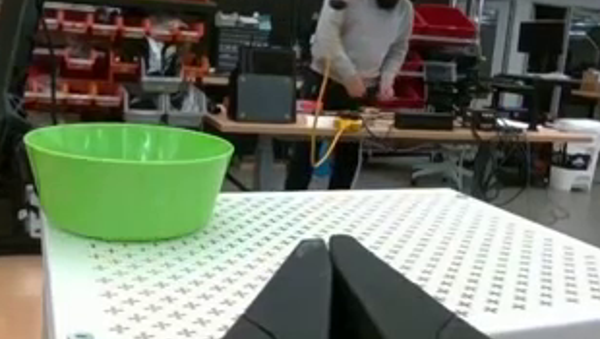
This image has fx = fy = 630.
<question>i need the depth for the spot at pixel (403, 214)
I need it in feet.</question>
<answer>Roughly 1.4 ft from the viewpoint.</answer>
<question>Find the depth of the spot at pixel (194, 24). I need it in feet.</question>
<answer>I'd estimate 7.7 ft.</answer>
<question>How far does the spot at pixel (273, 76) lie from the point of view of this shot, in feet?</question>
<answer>Maybe 7.8 ft.</answer>
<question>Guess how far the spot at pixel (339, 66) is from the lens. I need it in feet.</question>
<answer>Depth: 8.3 ft.</answer>
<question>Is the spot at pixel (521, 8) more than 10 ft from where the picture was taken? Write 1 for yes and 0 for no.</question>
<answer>1</answer>
